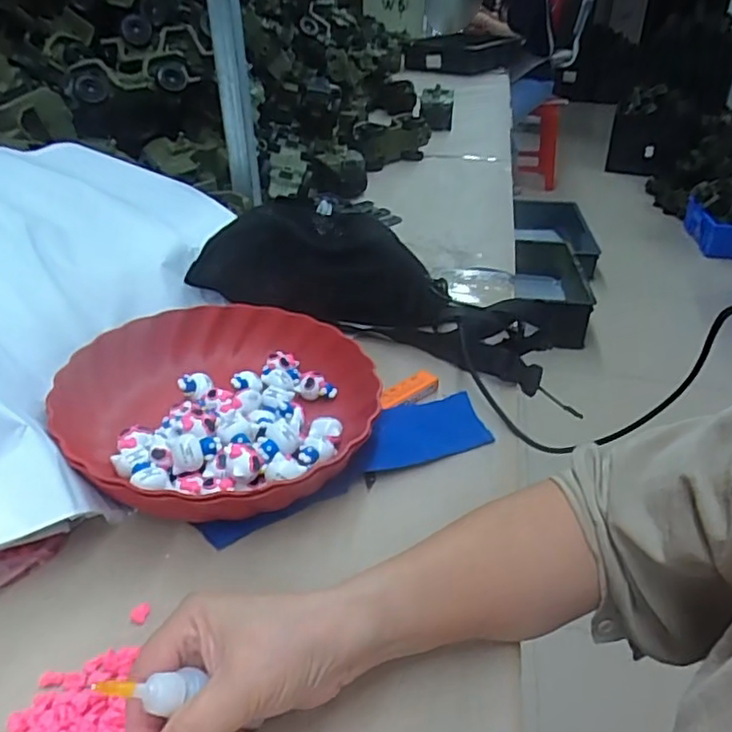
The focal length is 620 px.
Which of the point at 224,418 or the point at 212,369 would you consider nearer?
the point at 224,418

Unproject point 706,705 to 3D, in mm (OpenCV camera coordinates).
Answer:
(148, 148, 269)

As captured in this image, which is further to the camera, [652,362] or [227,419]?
[652,362]

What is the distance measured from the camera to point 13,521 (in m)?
0.372

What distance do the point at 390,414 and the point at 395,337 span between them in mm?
142

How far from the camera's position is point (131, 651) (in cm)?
35.6

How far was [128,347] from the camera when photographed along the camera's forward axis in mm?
537

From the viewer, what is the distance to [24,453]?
39.4 centimetres

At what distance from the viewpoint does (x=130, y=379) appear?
1.753 ft

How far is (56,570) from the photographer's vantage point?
408 millimetres

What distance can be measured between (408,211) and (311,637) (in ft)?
2.762

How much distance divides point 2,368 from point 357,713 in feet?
1.153

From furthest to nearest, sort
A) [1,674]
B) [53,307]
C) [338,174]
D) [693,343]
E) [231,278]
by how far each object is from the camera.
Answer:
[693,343] > [338,174] > [231,278] > [53,307] > [1,674]

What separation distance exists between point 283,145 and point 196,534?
2.645 feet

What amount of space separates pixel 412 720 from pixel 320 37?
1.417m

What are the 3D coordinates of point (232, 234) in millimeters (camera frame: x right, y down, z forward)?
(-137, -135, 635)

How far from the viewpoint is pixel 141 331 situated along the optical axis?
548 mm

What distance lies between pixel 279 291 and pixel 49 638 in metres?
0.378

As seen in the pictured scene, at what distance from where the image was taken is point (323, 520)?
0.449 metres

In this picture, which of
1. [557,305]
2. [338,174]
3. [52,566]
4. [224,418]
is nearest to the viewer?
[52,566]

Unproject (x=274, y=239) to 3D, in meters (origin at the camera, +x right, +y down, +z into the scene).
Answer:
(-0.093, -0.128, 0.623)

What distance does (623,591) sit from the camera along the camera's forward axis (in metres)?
0.366

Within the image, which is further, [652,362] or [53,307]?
[652,362]
